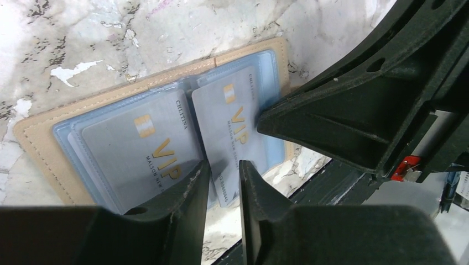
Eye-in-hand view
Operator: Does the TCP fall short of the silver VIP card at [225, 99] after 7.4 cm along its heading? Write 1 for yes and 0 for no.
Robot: 0
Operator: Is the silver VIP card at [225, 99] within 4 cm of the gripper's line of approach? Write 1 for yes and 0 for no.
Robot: 1
